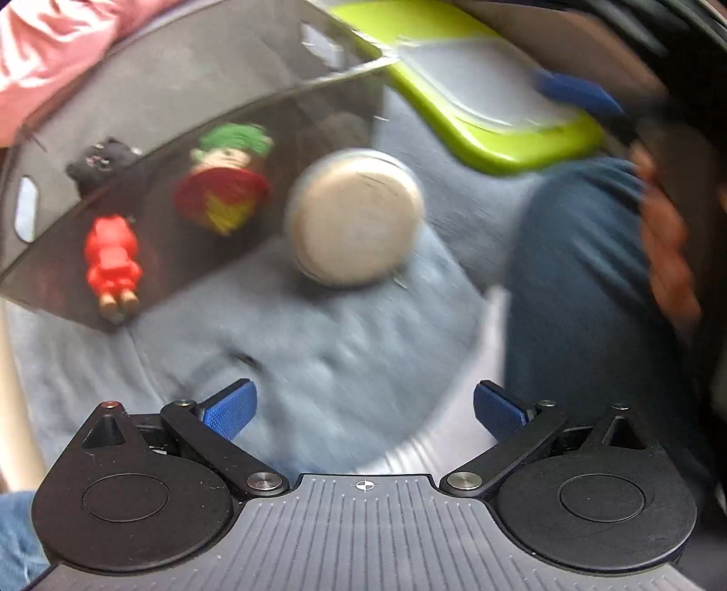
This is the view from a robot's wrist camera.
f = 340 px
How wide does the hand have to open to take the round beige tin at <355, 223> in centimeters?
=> Looks like 9.4 centimeters.
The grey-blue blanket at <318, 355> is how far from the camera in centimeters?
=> About 23.4 centimeters.
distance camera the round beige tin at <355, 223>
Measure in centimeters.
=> Roughly 21.1 centimeters from the viewpoint.
